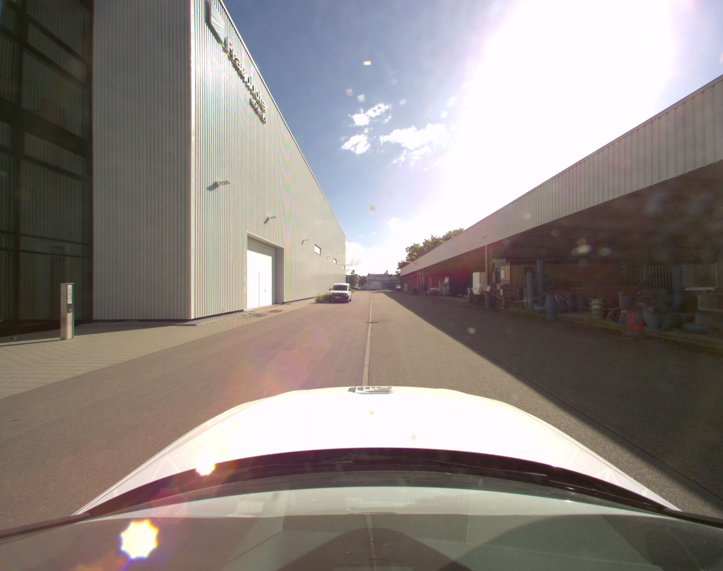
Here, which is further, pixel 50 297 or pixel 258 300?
pixel 258 300

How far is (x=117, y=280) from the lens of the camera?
10.5m

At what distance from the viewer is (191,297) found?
1040 centimetres

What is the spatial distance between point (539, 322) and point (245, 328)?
10573mm

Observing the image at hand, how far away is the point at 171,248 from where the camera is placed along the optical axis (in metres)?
10.4

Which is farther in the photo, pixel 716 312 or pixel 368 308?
pixel 368 308

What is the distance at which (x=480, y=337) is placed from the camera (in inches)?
292

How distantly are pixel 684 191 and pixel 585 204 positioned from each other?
6.18 metres

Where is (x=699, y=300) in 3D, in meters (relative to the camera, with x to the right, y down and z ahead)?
(8.66, 0.44, 7.02)

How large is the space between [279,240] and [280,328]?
11958mm

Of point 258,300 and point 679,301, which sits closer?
point 679,301

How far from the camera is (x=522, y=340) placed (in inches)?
271

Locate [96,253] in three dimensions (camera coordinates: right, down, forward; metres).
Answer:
(-10.44, -1.16, 10.44)

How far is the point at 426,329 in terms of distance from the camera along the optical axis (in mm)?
9357

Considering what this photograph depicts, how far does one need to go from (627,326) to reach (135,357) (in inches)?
460

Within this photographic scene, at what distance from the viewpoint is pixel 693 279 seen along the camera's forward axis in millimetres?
7285

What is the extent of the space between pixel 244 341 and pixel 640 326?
38.1 ft

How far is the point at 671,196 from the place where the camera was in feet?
32.0

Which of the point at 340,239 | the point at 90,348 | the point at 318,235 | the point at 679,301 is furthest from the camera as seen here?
the point at 340,239

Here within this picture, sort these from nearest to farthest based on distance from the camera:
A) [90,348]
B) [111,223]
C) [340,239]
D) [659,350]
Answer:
[659,350] → [90,348] → [111,223] → [340,239]

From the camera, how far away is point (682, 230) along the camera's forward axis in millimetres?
16323

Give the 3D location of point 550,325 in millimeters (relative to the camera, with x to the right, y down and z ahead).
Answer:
(6152, 1373, 9032)

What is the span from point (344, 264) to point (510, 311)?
55.6m
